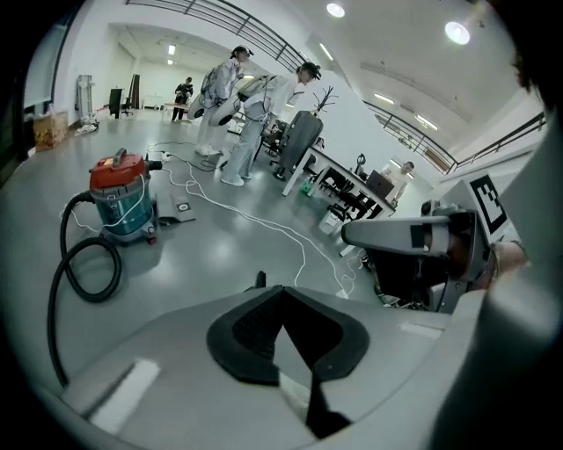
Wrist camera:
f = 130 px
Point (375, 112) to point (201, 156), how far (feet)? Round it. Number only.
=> 21
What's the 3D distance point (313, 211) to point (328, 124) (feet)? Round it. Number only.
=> 12
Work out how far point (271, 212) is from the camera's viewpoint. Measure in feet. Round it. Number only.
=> 5
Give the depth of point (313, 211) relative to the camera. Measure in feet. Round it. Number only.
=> 6
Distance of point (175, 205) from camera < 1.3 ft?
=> nope
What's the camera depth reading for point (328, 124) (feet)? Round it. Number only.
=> 12
